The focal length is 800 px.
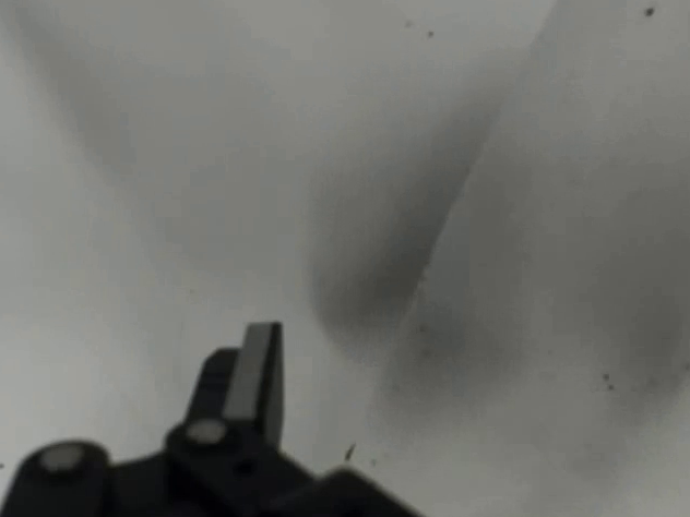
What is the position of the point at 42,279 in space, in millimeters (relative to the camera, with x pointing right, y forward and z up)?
(-63, 168, -4)

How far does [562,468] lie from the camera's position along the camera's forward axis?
0.199 m

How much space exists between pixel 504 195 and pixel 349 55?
46 mm

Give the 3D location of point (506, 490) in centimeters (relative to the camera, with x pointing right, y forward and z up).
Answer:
(4.0, 20.0, -5.8)

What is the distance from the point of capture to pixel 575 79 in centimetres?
16.8

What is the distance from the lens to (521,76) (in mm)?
167

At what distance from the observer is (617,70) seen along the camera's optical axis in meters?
0.168

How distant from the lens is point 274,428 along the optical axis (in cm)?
13.4

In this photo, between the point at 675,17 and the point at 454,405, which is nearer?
the point at 675,17

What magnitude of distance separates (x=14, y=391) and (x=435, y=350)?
94mm

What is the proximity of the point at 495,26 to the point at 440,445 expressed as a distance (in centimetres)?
9.8

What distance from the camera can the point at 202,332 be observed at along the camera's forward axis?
0.579 feet

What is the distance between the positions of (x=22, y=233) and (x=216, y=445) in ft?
0.249

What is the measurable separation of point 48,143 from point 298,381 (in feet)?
0.244

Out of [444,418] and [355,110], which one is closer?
[355,110]

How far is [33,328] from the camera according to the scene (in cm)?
17.1

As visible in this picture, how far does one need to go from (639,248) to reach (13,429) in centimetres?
14.6

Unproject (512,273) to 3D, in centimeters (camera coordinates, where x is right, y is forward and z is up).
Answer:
(3.8, 18.1, -0.3)

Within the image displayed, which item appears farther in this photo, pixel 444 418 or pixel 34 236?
pixel 444 418

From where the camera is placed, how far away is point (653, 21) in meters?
0.166

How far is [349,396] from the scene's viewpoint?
7.34 inches
